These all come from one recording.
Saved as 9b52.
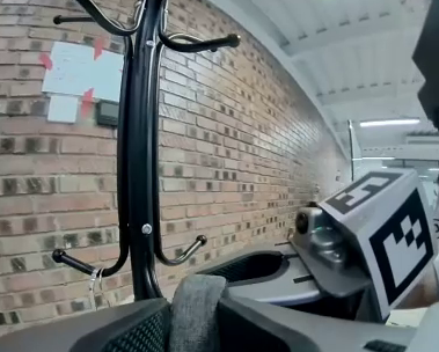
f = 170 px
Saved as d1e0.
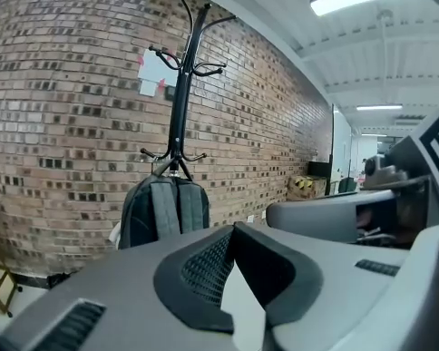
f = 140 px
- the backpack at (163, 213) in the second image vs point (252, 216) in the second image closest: the backpack at (163, 213) in the second image
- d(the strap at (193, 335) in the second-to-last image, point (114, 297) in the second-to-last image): 61.6 centimetres
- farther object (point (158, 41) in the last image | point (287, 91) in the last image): point (287, 91) in the last image
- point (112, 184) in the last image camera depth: 69.4 centimetres
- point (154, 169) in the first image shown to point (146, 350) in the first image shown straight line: 19.3 centimetres
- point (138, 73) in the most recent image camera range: 62.0 centimetres
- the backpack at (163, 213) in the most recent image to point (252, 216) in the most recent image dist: 120.8 centimetres
